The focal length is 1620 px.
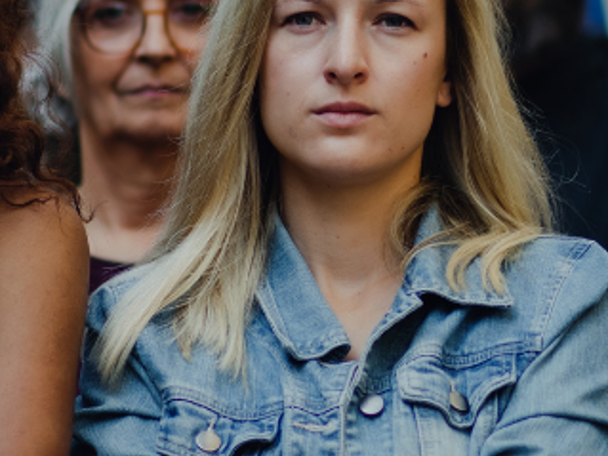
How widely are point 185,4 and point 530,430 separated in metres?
1.96

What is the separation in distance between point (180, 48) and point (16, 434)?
66.2 inches

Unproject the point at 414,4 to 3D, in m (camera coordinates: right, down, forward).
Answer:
(0.18, -0.37, 2.69)

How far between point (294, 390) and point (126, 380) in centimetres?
26

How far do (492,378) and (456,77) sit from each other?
63cm

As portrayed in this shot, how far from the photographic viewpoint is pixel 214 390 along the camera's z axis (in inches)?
98.6

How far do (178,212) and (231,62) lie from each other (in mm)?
277

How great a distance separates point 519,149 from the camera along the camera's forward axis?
2807mm

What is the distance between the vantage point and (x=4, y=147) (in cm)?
267

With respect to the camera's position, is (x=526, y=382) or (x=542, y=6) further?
(x=542, y=6)

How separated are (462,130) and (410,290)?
394 millimetres

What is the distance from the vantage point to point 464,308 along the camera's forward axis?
8.21 ft

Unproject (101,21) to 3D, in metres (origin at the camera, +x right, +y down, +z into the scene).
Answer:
(-0.47, -0.49, 4.02)

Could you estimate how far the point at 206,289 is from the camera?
8.64 ft

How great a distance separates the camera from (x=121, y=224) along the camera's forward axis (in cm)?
392

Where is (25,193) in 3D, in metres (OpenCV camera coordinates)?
(-0.43, -0.05, 2.64)

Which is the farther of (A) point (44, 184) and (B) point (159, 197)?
(B) point (159, 197)

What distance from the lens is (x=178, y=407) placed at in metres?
2.49

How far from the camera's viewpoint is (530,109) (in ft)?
12.0

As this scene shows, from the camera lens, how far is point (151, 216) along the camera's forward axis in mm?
3912

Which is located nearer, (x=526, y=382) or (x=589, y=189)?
(x=526, y=382)
